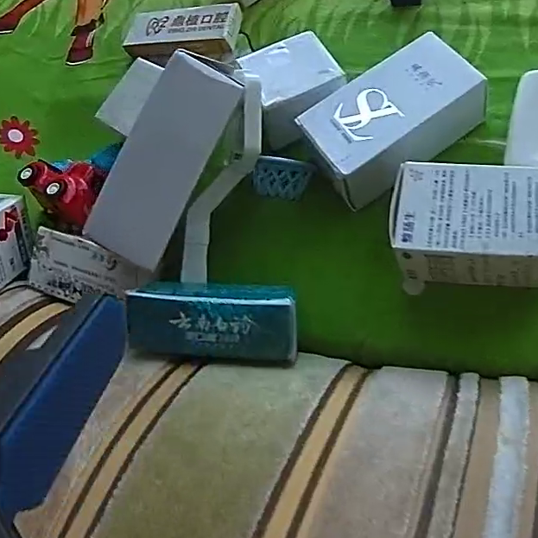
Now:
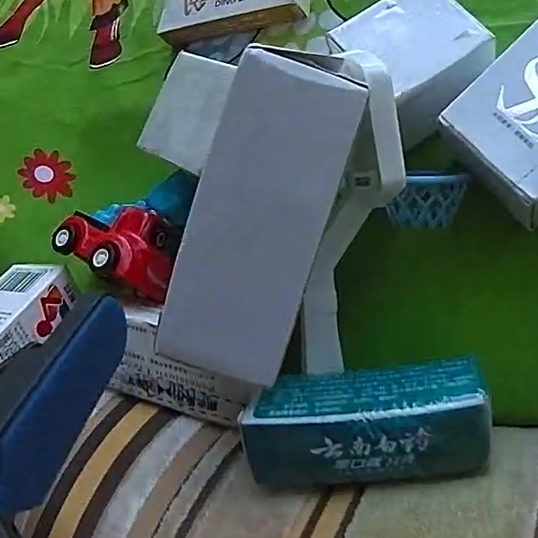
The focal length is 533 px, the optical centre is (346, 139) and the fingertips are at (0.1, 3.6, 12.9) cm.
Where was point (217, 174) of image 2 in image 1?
[138, 132]
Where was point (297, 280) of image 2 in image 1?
[179, 194]
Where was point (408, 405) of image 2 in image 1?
[239, 298]
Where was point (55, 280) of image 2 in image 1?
[15, 203]
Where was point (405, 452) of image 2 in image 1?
[233, 333]
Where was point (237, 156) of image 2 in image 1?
[152, 121]
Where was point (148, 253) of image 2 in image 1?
[87, 193]
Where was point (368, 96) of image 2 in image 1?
[243, 92]
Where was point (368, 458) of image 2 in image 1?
[207, 333]
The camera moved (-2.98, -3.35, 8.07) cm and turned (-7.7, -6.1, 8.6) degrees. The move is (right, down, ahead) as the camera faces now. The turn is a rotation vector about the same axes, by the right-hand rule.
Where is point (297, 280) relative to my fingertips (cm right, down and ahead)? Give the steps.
Match in image 1: (179, 194)
Lens distortion: small
Corrected for the turn = (179, 194) rotated by (7.7, 6.1, -8.6) degrees = (245, 141)
Disparity in y = 141 - 280 = -139 px
Pixels from centre = 141 - 139 = 2 px
Depth = (focal length * move down - pixels from centre * move ahead) / disparity = (533 * (-3.35) - 2 * 8.07) / (-139) = (-1785.55 - 16.14) / (-139) = -1801.69 / (-139) = 13.0 cm
Right of the camera = (x - centre x) * depth / focal length = (297 - 346) * 13.0 / 533 = -1.2 cm
Down from the camera = (y - centre y) * depth / focal length = (280 - 139) * 13.0 / 533 = 3.4 cm
Offset = (right, down, depth) - fingertips = (-1.2, 3.4, 13.0) - (0.1, 3.6, 12.9) = (-1.3, -0.2, 0.1) cm
Between the fingers? yes
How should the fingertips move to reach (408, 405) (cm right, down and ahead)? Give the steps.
Match in image 1: (239, 298)
Lens distortion: too large to triangulate
Depth ≈ 13.1 cm
Right of the camera ≈ 1.7 cm
Down from the camera ≈ 7.2 cm
Offset = (right, down, depth) - fingertips = (1.7, 7.2, 13.1) - (0.1, 3.6, 12.9) = (1.6, 3.6, 0.2) cm
Between the fingers? no
